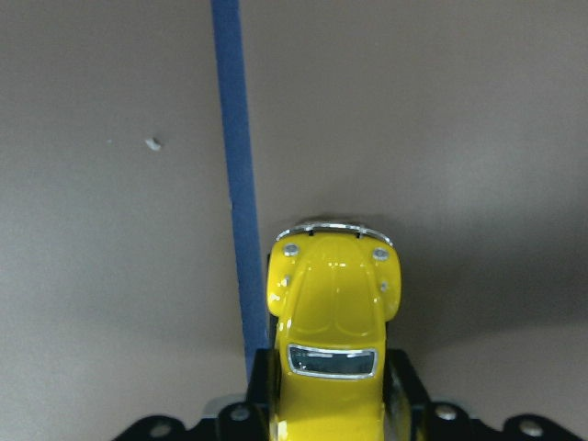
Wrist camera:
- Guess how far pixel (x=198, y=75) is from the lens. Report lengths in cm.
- In this image, the depth of pixel (x=198, y=75) is roughly 15.7 cm.
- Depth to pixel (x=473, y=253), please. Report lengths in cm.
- Pixel (x=473, y=253) lies at roughly 16.9 cm from the camera.
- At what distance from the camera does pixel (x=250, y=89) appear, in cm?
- The range from the camera to pixel (x=250, y=89) is 15.7 cm.
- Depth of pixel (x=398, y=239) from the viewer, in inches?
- The depth of pixel (x=398, y=239) is 6.6 in.
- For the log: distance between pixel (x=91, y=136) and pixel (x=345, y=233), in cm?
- The direct distance between pixel (x=91, y=136) and pixel (x=345, y=233) works out to 10.3 cm.
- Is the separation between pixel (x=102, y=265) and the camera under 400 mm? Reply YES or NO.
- YES
